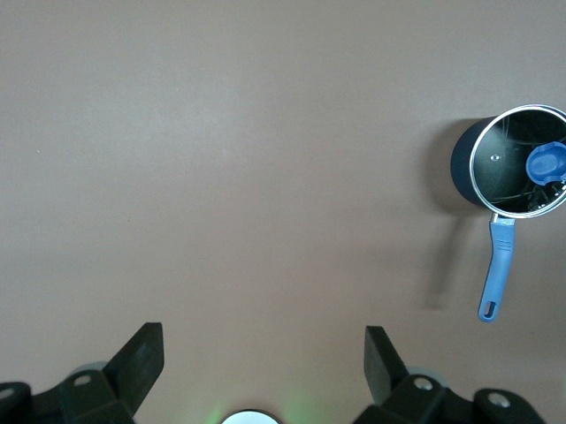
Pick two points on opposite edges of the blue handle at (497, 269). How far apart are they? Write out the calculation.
Physical size ≈ 16.9 cm
Edges: (490, 321), (504, 218)
Apparent size = √((504 − 490)² + (321 − 218)²) = 104 px
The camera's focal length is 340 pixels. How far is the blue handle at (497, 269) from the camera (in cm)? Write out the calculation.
Distance = focal length × physical size / apparent size = 340 × 16.9 / 104 = 55.2 cm
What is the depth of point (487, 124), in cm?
51.5
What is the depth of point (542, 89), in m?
0.577
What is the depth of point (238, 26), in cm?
57.9
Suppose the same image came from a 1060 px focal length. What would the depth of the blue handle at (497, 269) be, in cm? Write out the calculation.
Distance = focal length × physical size / apparent size = 1060 × 16.9 / 104 = 172.2 cm
